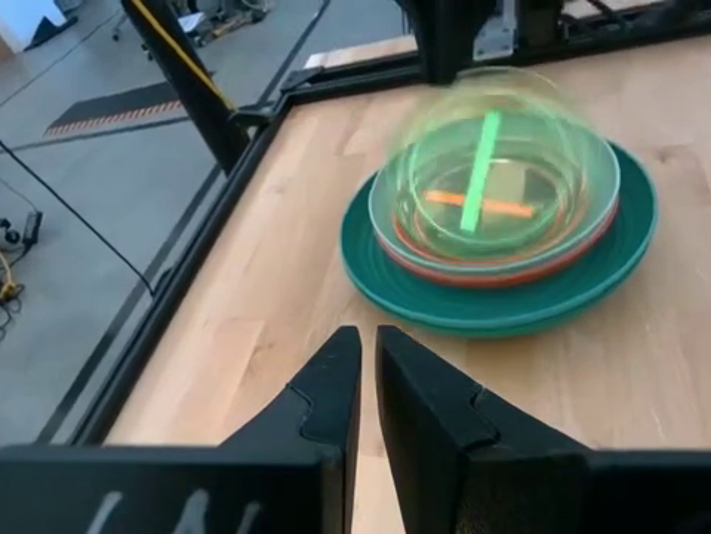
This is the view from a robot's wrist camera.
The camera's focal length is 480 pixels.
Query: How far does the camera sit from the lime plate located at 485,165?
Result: About 452 mm from the camera.
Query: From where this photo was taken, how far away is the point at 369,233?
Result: Approximately 452 mm.
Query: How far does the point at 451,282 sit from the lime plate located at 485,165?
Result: Close to 139 mm.
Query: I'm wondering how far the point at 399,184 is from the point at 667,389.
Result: About 261 mm apart.
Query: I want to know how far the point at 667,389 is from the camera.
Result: Around 323 mm.
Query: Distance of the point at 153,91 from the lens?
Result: That's 3813 mm.
